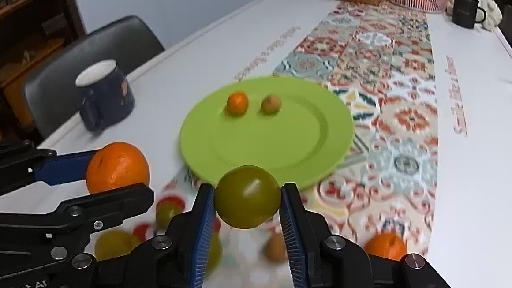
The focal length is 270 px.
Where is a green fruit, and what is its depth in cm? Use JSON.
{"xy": [247, 196], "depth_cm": 10.7}
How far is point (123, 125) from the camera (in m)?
0.411
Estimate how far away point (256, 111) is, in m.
0.385
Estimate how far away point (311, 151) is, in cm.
31.0
